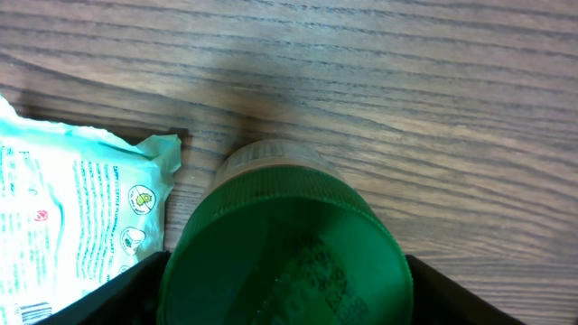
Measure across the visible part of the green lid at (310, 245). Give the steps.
True size ≈ 5.1 cm
Edge pixels: (178, 245), (396, 245)
Size in pixels = 396 - 178 = 218 px
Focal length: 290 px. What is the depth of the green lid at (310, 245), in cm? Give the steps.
Depth = focal length * true size / size in pixels = 290 * 5.1 / 218 = 6.8 cm
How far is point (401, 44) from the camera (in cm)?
14.2
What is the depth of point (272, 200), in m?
0.07
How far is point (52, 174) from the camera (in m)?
0.12
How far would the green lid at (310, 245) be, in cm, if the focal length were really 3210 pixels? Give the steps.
Depth = focal length * true size / size in pixels = 3210 * 5.1 / 218 = 75.1 cm
